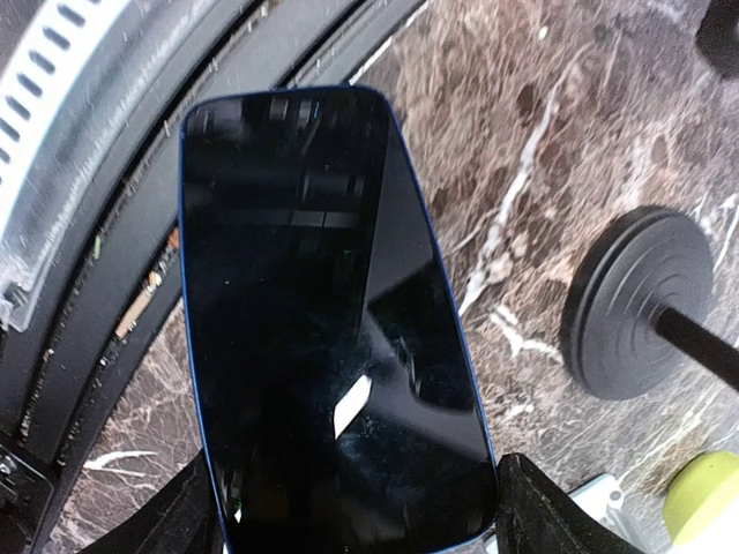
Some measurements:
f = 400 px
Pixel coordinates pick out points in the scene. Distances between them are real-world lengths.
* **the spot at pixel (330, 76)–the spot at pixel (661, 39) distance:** 0.168 meters.
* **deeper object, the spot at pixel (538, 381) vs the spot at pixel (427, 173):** The spot at pixel (538, 381).
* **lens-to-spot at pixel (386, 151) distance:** 0.113 meters.
